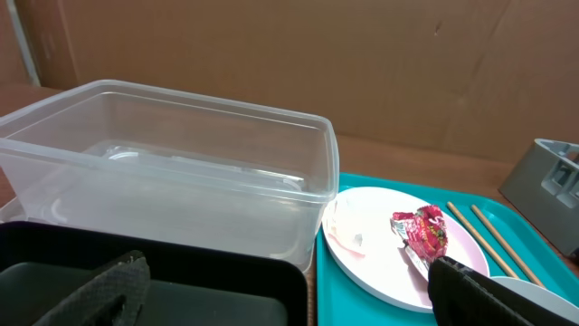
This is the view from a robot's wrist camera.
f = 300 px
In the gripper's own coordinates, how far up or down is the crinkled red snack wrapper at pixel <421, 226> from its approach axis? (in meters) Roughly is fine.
0.14 down
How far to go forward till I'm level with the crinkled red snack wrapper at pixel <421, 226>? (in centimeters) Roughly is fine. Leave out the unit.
20
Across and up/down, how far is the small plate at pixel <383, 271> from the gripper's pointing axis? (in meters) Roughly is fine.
0.10 to the right; 0.17 down
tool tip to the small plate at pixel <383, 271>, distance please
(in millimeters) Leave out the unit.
248
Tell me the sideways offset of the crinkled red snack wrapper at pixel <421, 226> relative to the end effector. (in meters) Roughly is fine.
0.15 to the right
